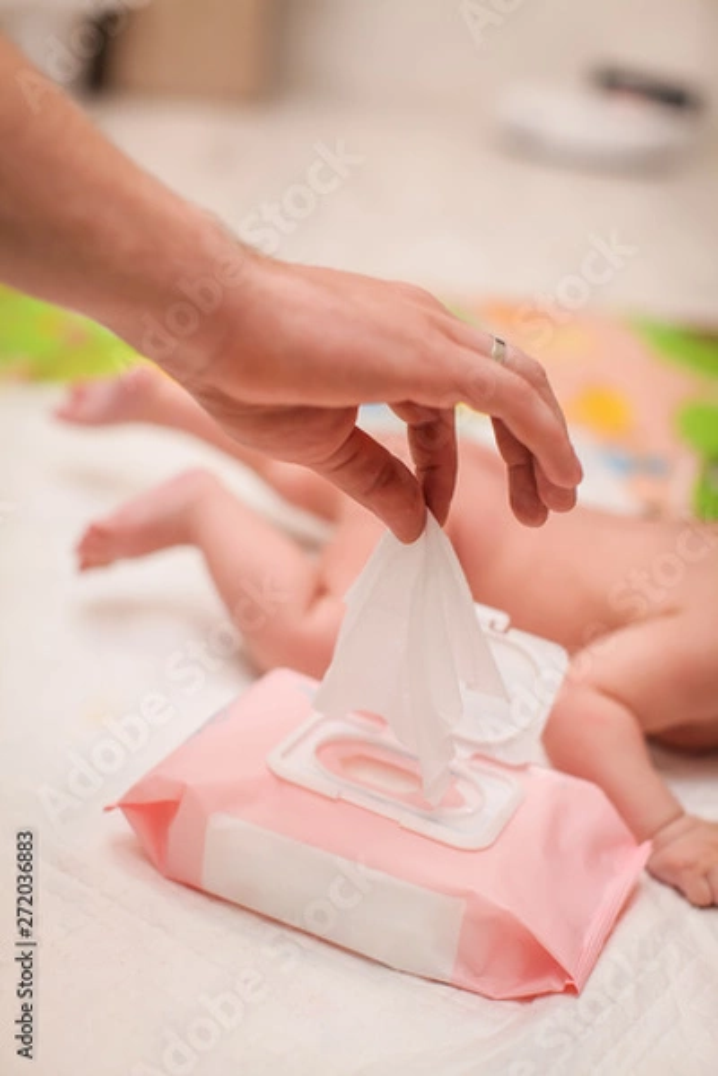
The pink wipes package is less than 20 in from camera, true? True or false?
False
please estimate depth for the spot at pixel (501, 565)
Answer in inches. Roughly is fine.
Roughly 31 in from the viewpoint.
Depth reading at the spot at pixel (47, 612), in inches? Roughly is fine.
It's 34 in away.
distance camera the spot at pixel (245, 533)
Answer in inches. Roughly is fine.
The depth is 34 in.
